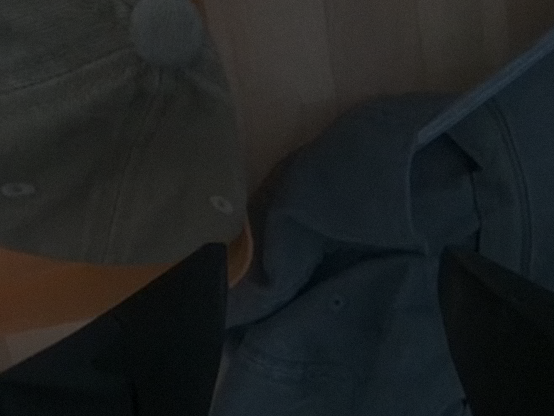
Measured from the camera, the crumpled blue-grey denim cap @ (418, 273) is 22.8 centimetres away.
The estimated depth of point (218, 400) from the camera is 25.2 centimetres.
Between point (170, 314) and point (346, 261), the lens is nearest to point (170, 314).
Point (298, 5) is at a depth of 26.5 centimetres.
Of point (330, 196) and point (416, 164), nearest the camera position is point (330, 196).
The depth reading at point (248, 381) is 24.5 centimetres.
